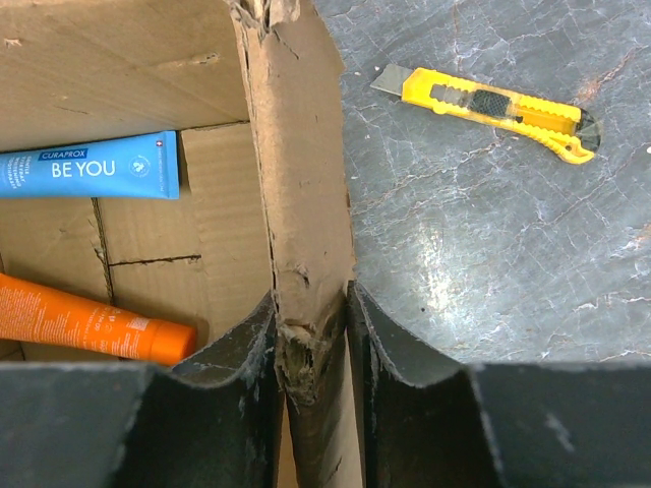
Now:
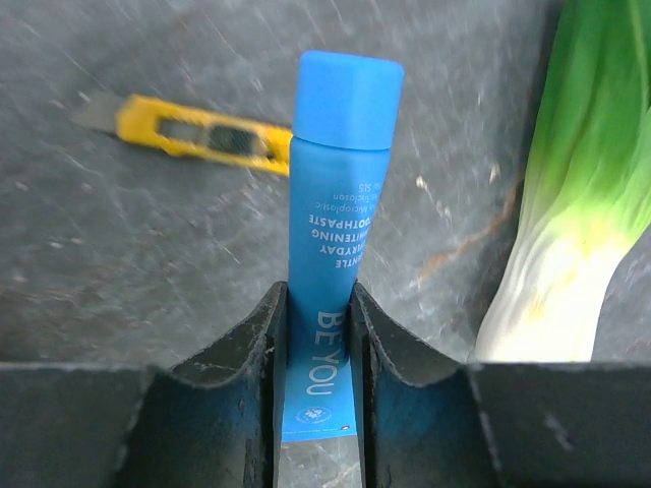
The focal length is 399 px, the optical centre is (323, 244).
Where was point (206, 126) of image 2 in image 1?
[470, 91]
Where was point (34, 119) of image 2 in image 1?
[340, 85]
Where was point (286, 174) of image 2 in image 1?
[528, 135]
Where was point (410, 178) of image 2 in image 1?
[641, 146]
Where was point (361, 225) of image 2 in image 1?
moved
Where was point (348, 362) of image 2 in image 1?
moved
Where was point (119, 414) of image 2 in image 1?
on the gripper
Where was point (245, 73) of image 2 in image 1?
[503, 51]
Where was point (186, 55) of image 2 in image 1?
[457, 37]
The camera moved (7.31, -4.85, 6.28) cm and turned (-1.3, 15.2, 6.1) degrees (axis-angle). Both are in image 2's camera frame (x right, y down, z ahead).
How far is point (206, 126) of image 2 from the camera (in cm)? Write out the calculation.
In image 1: (470, 91)
Lens distortion: small
Corrected for the turn = (470, 91) rotated by (1.3, -15.2, -6.1) degrees = (343, 80)
Shift in x = 343 - 206 = 137 px
Pixels from centre = 343 - 323 = 20 px
Depth = (focal length * move right - pixels from centre * move ahead) / shift = (399 * 7.31 - 20 * 6.28) / 137 = (2916.69 - 125.6) / 137 = 2791.09 / 137 = 20.4 cm
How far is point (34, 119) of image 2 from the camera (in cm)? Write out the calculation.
In image 1: (340, 85)
Lens distortion: small
Corrected for the turn = (340, 85) rotated by (1.3, -15.2, -6.1) degrees = (214, 74)
Shift in x = 214 - 34 = 180 px
Pixels from centre = 214 - 323 = -109 px
Depth = (focal length * move right - pixels from centre * move ahead) / shift = (399 * 7.31 - (-109) * 6.28) / 180 = (2916.69 - (-684.52)) / 180 = 3601.21 / 180 = 20.0 cm
